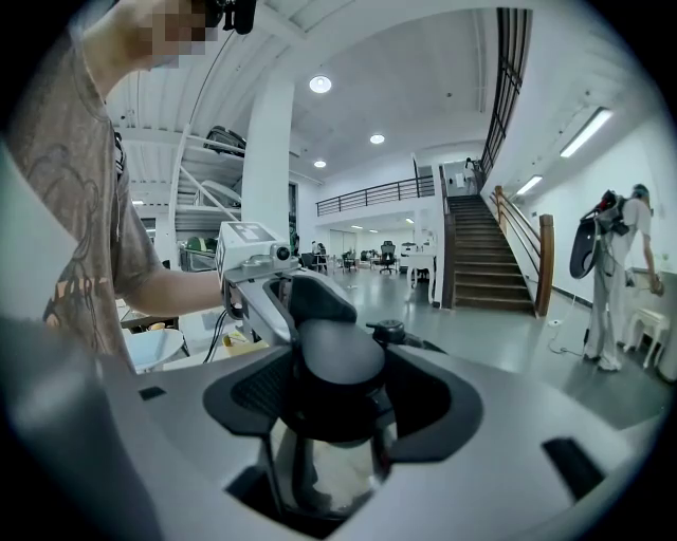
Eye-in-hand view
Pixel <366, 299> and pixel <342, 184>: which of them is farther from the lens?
pixel <342, 184>

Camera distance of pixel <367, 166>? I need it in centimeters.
629

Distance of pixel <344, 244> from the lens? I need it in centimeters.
746

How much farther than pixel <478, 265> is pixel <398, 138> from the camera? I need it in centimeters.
265

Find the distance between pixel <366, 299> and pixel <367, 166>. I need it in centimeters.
625

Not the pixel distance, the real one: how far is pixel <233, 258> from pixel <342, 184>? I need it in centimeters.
799

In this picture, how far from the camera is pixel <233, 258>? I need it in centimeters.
17

